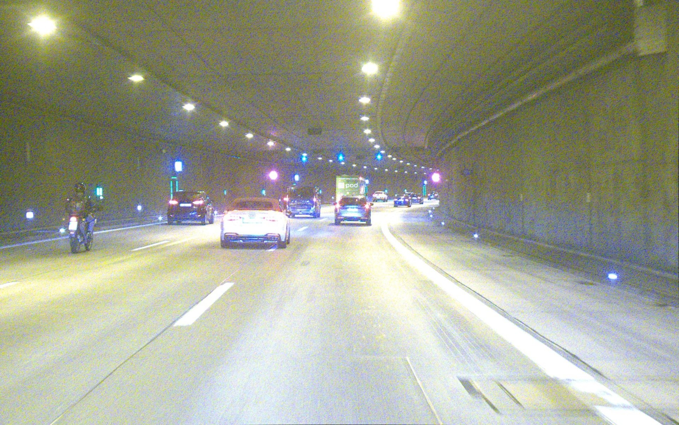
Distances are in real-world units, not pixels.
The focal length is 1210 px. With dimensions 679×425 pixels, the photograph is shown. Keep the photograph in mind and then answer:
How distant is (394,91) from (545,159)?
30.0 ft

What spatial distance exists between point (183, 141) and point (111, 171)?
1707 cm

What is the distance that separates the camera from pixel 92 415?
826 centimetres

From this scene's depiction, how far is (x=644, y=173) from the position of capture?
22669 millimetres

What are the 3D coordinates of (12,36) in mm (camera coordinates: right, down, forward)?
(-7152, -3748, 26714)

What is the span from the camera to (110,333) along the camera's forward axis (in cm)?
1299

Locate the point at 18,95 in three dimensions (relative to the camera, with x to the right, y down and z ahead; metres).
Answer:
(-10.07, -3.52, 38.23)

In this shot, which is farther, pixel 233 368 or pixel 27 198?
pixel 27 198

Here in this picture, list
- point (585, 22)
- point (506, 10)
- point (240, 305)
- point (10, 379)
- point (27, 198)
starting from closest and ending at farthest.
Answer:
1. point (10, 379)
2. point (240, 305)
3. point (506, 10)
4. point (585, 22)
5. point (27, 198)

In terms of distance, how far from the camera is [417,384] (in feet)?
32.0

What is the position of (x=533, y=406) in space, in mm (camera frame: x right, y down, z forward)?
(1420, 1427, 8791)

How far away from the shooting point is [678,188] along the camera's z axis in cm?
2024

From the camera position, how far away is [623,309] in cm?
1610

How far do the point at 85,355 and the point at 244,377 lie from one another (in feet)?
6.47

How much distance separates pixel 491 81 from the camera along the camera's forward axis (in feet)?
126

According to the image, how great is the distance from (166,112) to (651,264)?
33.2 m

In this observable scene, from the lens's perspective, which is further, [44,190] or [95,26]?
[44,190]

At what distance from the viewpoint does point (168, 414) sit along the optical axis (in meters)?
8.29

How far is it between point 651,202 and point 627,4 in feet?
11.8

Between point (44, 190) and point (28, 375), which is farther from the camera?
point (44, 190)

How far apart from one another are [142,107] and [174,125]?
483 inches

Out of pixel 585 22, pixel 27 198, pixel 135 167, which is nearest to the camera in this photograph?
pixel 585 22

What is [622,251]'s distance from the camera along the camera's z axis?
967 inches
